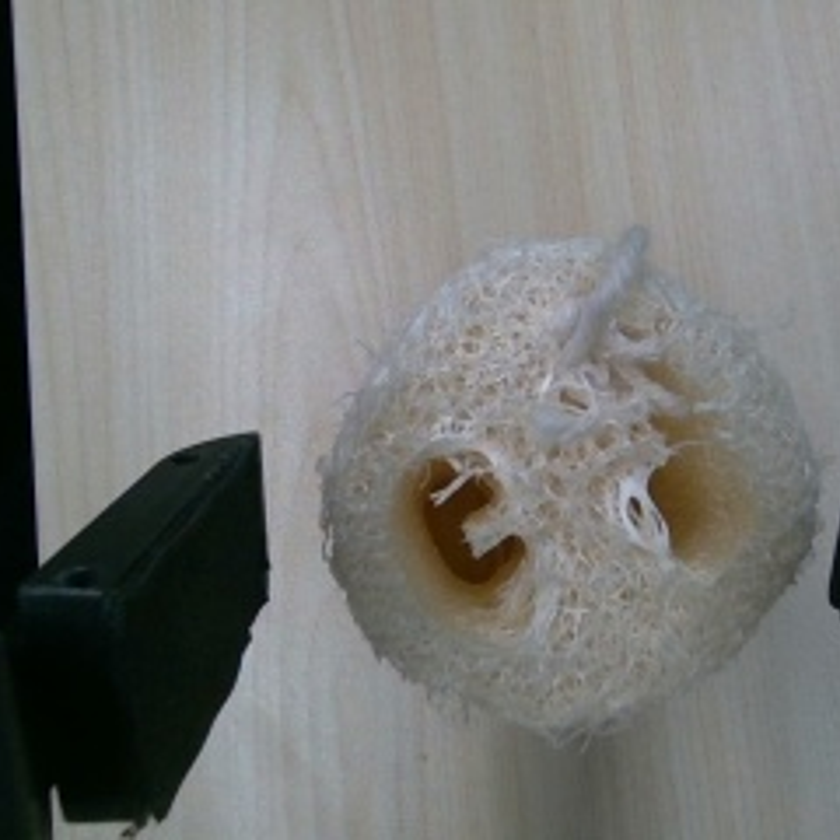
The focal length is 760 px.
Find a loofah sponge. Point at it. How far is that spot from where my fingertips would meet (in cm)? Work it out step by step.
Where the fingertips would meet: at (535, 463), depth ≈ 11.2 cm
Loofah sponge: at (572, 467), depth ≈ 9.3 cm
Forward = object depth − fingertip depth = 9.3 − 11.2 = -1.9 cm
Right of the fingertips ≈ 0.3 cm
Down from the fingertips ≈ -0.1 cm
Total distance = √(forward² + right² + down²) = √((-1.9)² + 0.3² + (-0.1)²) = 1.9 cm
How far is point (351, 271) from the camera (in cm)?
17.9
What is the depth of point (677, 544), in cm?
9.7
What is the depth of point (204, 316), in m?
0.179
